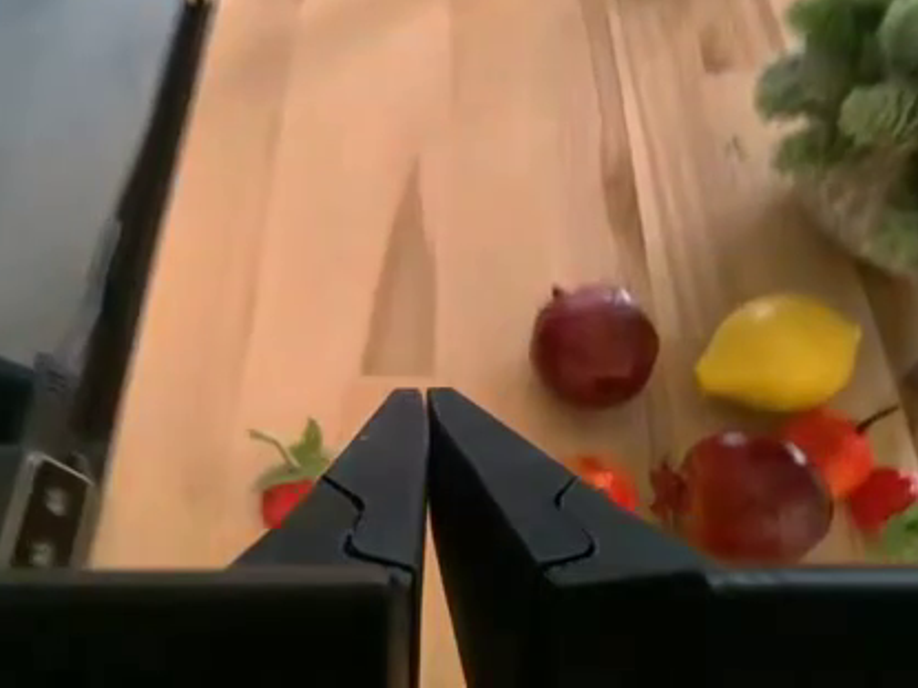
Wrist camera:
Estimate depth: the yellow lemon located at (781, 352). (Unit: inches)
around 9.8 inches

What's the minimum gripper opening that fits around the dark red apple located at (596, 346) in inches?
around 1.8 inches

